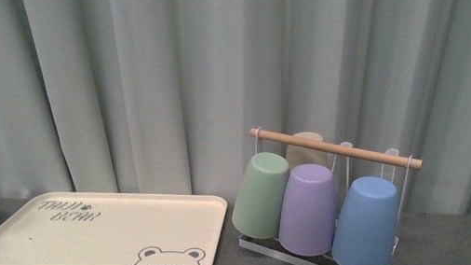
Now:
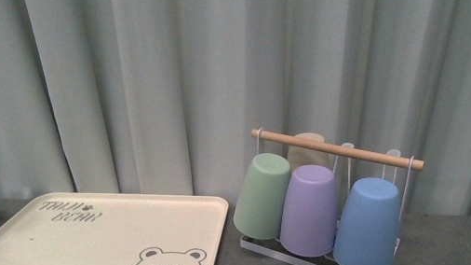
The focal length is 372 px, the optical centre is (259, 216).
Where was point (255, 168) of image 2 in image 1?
[254, 167]
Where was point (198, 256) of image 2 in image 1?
[197, 255]
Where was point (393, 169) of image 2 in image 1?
[391, 168]
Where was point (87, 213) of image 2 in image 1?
[85, 212]
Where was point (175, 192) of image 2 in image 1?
[174, 192]
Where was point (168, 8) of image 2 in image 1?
[167, 8]
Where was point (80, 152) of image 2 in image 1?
[79, 152]
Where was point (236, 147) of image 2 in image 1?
[235, 147]
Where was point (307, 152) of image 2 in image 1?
[306, 151]
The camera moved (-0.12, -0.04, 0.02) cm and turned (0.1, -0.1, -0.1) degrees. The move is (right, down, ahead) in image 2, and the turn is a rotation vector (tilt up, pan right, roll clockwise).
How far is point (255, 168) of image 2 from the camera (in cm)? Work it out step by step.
Match in image 1: (254, 167)
Lens distortion: small
Without the rotation = (254, 167) rotated by (-0.1, 0.1, 0.1) degrees = (255, 168)
Disparity in x = 255 - 255 = 0 px, too small to triangulate
Depth ≈ 49.8 cm
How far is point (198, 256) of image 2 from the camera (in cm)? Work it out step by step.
Match in image 1: (197, 255)
Lens distortion: small
Without the rotation = (197, 255) rotated by (-0.1, 0.1, 0.1) degrees = (198, 256)
Disparity in x = 198 - 198 = 0 px, too small to triangulate
Depth ≈ 58.4 cm
